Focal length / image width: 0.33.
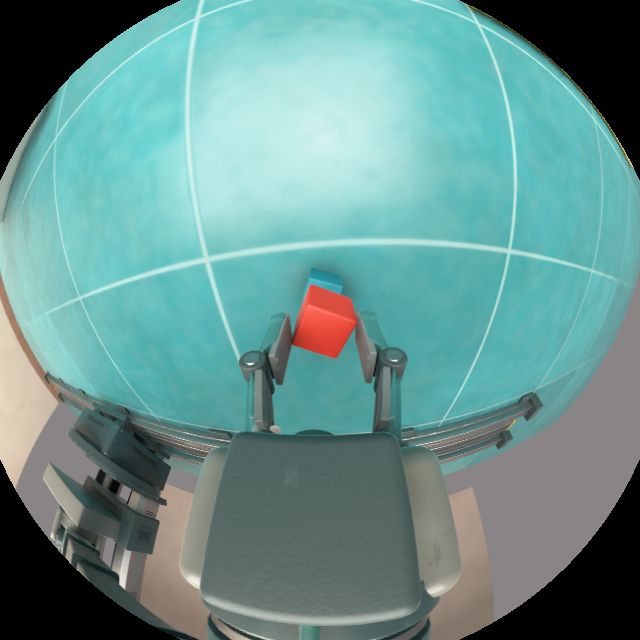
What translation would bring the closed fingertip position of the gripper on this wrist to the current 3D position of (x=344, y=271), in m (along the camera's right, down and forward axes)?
(0.025, -0.066, 0.092)

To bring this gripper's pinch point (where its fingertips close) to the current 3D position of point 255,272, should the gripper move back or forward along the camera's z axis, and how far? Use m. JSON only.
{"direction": "forward", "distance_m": 0.094}

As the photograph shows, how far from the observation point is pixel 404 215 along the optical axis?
0.629ft

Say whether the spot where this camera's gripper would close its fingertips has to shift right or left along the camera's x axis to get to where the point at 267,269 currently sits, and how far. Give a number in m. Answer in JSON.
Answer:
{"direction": "left", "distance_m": 0.061}

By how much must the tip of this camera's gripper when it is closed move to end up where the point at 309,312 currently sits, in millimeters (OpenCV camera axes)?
(-9, -16, -6)

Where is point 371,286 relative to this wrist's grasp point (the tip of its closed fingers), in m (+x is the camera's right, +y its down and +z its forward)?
(0.058, -0.051, 0.101)

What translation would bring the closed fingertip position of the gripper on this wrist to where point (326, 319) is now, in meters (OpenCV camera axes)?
(0.002, -0.012, -0.004)

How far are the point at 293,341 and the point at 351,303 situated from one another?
50 mm

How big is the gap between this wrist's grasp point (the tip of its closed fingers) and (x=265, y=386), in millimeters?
55

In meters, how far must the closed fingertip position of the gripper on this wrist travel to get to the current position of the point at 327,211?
0.135

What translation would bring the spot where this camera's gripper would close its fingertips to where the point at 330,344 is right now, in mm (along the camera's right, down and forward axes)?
(5, 5, 7)

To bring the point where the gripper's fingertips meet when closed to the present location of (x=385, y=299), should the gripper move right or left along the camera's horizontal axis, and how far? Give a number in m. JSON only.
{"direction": "right", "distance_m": 0.077}

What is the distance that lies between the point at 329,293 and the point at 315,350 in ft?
0.139

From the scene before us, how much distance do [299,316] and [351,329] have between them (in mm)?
39

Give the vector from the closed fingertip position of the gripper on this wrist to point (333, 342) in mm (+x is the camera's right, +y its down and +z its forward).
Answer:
(7, 3, 6)

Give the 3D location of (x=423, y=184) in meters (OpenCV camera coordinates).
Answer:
(0.109, -0.143, 0.171)

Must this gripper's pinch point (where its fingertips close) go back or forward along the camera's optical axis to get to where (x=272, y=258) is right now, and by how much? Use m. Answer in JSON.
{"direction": "forward", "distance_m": 0.085}

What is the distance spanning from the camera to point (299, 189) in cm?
18.2

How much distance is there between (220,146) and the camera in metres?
0.151

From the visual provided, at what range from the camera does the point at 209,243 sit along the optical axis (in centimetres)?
21.0
